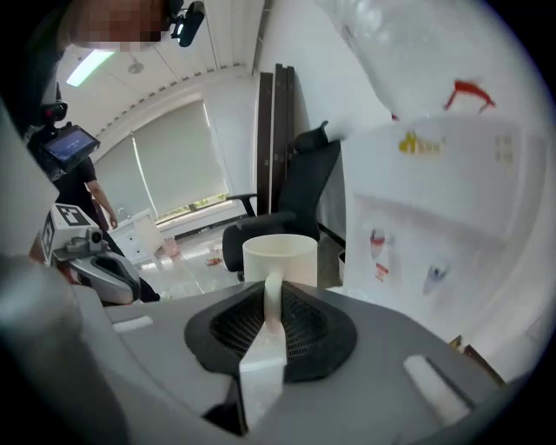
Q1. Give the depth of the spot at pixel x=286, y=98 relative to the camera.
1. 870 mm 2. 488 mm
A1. 1.

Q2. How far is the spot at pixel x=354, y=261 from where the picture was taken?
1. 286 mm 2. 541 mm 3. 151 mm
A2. 1.

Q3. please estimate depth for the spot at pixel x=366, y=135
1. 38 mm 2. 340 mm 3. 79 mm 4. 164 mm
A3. 4.

